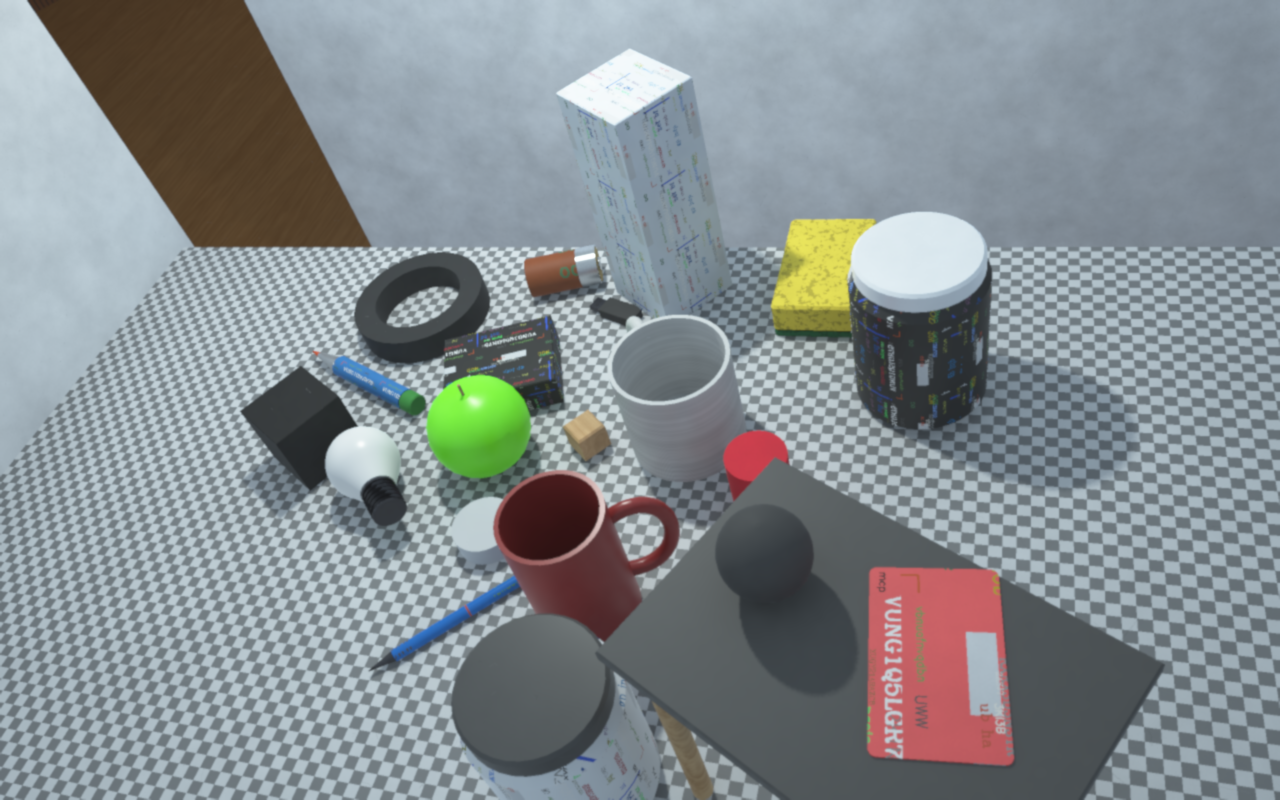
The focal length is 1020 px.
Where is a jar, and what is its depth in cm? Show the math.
Pixel: (552, 716)
Endpoints: (451, 706), (638, 706)
Apparent span = 638 − 451 = 187 px
Real span ≈ 9.2 cm
Depth = focal length × real span ÷ apparent span = 1020 × 9.2 ÷ 187 = 50.2 cm
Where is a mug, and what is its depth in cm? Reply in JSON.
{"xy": [590, 569], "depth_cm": 57.4}
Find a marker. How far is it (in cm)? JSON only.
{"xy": [374, 383], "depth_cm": 81.7}
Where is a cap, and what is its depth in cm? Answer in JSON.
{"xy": [477, 531], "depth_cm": 69.3}
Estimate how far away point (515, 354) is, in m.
0.79
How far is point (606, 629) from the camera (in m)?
0.62
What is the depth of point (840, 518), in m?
0.47
